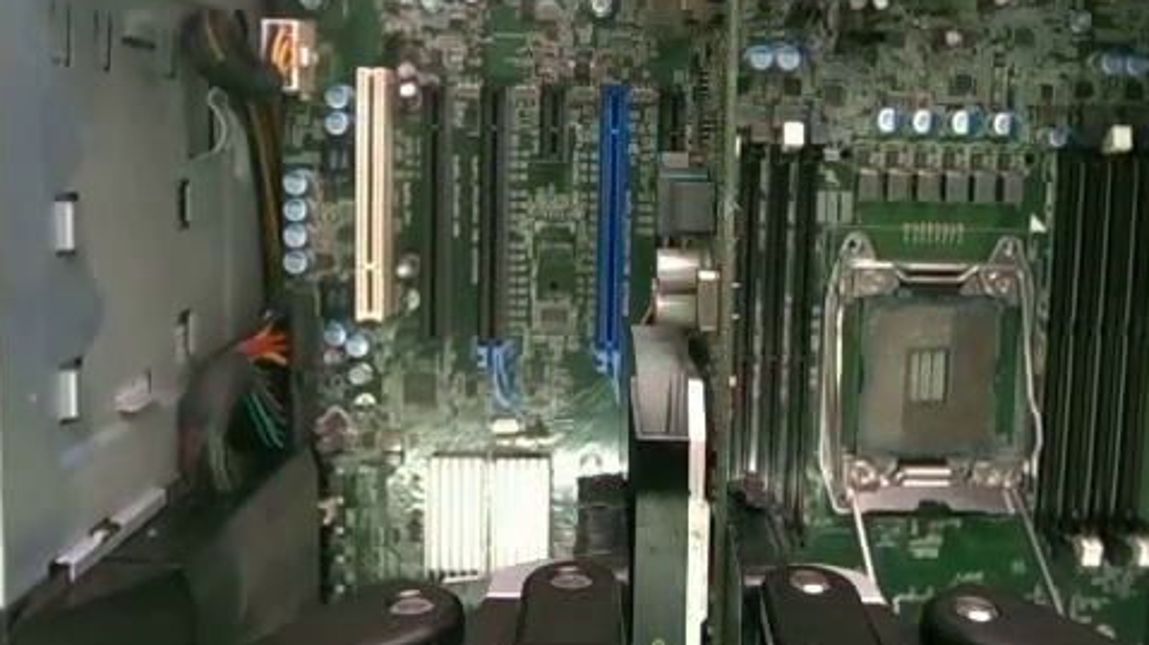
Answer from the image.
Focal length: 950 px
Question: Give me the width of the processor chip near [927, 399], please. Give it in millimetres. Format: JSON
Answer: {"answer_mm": 49}

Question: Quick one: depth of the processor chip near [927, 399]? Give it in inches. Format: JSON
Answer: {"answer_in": 13.4}

